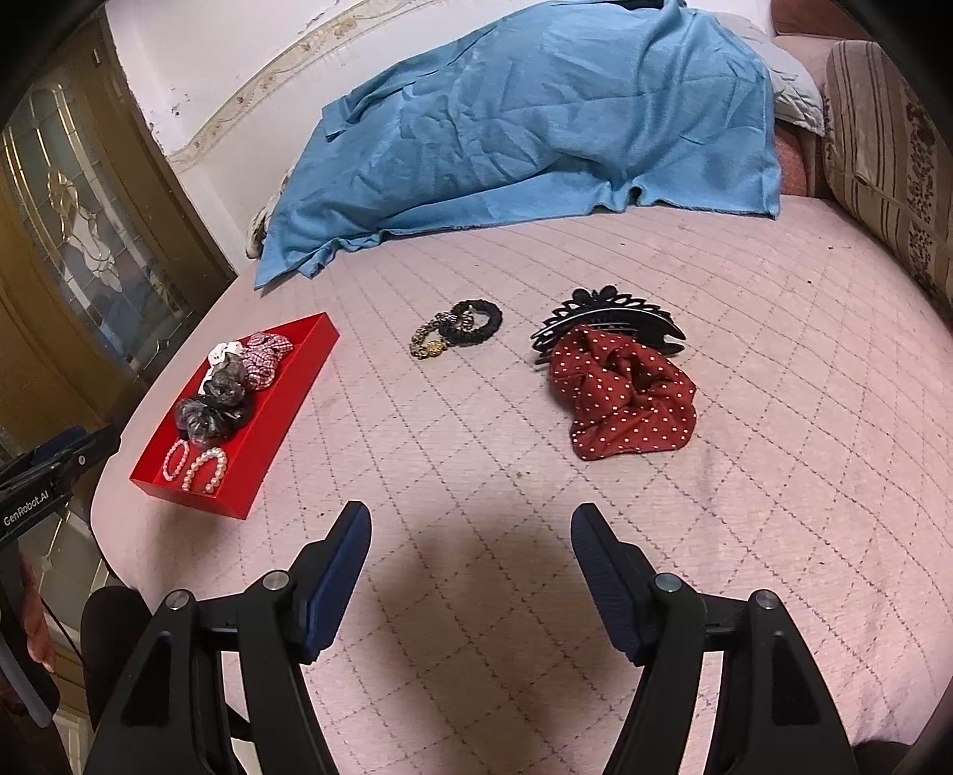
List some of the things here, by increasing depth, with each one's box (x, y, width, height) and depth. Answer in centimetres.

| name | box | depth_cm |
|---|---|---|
| red polka dot scrunchie | [549, 325, 147, 135] | 19.1 |
| black hair claw clip | [531, 285, 155, 79] | 22.9 |
| red tray | [130, 313, 208, 206] | 26.2 |
| black scrunchie | [174, 395, 79, 52] | 30.1 |
| black scrunchie | [438, 299, 65, 47] | 30.5 |
| red checkered scrunchie | [240, 332, 53, 58] | 36.1 |

